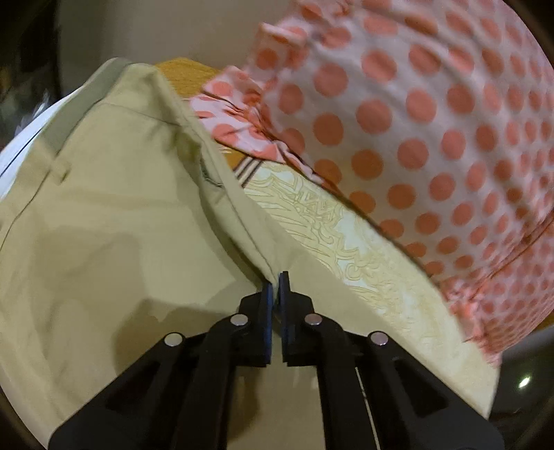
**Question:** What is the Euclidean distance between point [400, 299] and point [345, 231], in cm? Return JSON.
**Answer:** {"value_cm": 9.3}

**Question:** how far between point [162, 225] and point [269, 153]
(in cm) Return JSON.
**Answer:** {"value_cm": 11.5}

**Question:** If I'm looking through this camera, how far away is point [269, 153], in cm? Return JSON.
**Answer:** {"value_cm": 18.7}

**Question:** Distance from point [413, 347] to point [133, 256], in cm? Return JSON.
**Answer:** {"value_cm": 25.3}

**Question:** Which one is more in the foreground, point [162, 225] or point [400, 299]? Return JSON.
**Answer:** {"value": "point [162, 225]"}

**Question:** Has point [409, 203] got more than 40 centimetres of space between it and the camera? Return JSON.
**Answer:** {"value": false}

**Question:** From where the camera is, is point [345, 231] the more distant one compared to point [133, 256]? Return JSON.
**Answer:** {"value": true}

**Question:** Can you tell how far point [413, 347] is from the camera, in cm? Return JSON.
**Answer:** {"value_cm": 15.9}

